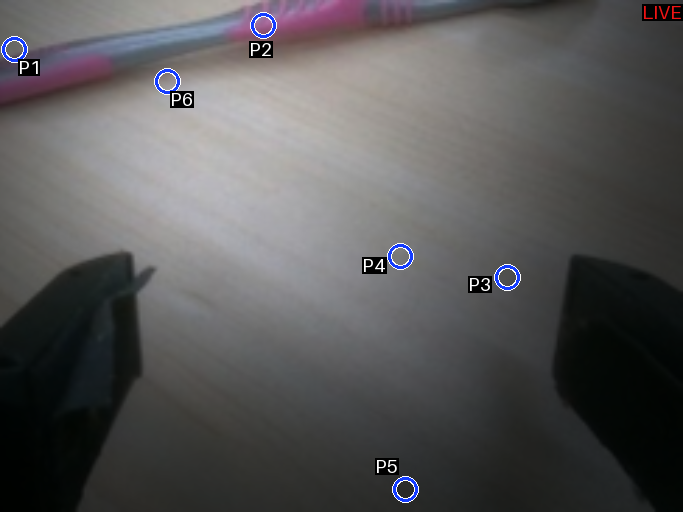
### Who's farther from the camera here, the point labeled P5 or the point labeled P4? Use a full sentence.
Comparing how far the point labeled P5 and the point labeled P4 are from the camera, the farther is the point labeled P4.

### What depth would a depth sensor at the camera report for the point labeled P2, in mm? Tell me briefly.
The depth of the point labeled P2 is 158 mm.

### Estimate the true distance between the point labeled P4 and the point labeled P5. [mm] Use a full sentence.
The 3D distance between the point labeled P4 and the point labeled P5 comes to 51 mm.

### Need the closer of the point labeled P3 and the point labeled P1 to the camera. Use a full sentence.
Between the point labeled P3 and the point labeled P1, the one that comes first in depth is the point labeled P3.

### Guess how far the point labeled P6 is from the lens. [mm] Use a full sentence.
The distance from the camera to the point labeled P6 is 159 mm.

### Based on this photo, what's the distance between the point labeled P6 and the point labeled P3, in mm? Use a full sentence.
The point labeled P6 and the point labeled P3 sit about 104 mm from each other.

